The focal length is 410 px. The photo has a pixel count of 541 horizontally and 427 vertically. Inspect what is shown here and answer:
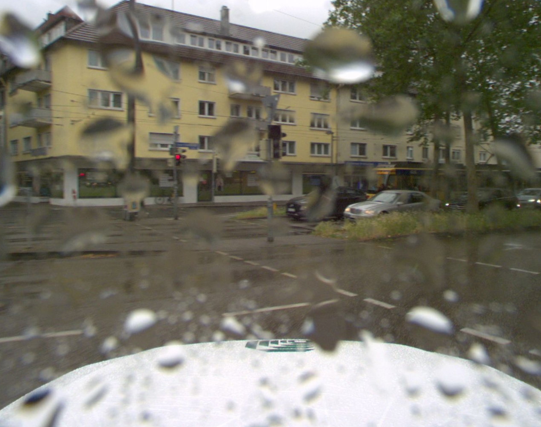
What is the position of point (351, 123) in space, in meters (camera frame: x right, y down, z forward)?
(8.20, -9.00, 41.05)

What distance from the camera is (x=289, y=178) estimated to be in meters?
41.3

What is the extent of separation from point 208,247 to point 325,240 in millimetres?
3462

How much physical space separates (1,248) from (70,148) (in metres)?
21.2

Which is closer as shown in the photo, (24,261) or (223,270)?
(223,270)

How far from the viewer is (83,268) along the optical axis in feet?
25.3

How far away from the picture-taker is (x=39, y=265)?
26.2ft

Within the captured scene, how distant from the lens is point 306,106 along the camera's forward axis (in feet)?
124

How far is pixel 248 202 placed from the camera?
1355 inches

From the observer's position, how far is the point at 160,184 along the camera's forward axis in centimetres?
3133

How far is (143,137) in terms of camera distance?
30331 mm

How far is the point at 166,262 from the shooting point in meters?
8.49

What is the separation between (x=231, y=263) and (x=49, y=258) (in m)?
3.71

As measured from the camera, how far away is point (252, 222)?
17.0m

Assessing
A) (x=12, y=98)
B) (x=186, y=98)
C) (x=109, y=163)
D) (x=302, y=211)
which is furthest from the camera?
(x=12, y=98)

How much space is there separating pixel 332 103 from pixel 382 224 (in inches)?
1136

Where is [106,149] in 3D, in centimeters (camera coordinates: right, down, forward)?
(-1165, -451, 2910)

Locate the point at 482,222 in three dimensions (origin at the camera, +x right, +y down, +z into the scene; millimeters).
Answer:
(7269, 297, 14213)

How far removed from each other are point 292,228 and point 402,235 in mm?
4051

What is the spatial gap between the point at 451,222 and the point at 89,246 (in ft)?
35.6

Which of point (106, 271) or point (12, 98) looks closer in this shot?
point (106, 271)

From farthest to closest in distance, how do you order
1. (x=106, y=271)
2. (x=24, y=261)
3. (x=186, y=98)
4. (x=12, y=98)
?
(x=12, y=98) → (x=186, y=98) → (x=24, y=261) → (x=106, y=271)

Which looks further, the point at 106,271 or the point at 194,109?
the point at 194,109
